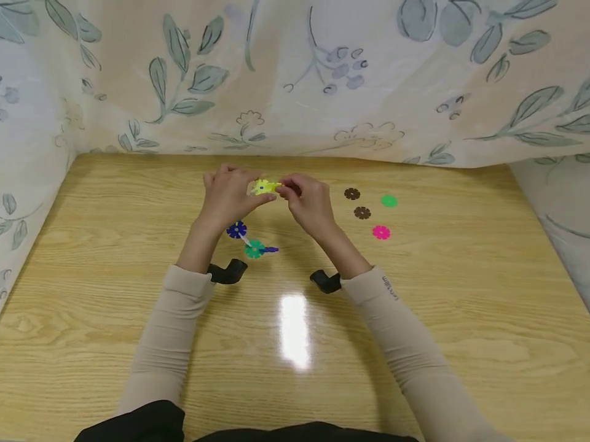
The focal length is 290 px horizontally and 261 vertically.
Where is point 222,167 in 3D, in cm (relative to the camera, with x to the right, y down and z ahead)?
(-11.1, -9.2, 43.4)

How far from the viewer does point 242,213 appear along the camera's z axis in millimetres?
401

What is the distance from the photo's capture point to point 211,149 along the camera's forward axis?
0.60 metres

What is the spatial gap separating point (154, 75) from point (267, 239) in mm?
365

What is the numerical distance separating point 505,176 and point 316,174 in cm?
40.9

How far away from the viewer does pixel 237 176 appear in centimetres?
38.7

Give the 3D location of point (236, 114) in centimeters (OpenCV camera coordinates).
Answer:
(-9.8, -20.0, 47.7)

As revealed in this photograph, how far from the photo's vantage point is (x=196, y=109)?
467 millimetres

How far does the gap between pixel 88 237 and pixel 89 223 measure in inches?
1.35

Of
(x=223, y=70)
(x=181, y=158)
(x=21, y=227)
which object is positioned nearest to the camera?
(x=223, y=70)

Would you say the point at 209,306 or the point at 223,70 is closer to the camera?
the point at 223,70

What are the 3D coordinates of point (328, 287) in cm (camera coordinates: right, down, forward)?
(4.8, 11.1, 44.2)

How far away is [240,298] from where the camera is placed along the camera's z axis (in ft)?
1.60

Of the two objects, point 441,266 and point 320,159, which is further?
point 320,159

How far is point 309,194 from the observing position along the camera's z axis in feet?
1.35

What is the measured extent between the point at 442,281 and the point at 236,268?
1.191ft

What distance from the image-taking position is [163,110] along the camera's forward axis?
490 mm

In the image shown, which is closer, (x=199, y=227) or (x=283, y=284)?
(x=199, y=227)

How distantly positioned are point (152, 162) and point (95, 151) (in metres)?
0.14

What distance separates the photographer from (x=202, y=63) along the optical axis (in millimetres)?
403

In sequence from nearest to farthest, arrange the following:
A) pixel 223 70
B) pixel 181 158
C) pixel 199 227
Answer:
pixel 199 227
pixel 223 70
pixel 181 158

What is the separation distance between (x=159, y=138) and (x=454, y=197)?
622 millimetres

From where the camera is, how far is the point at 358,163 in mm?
682
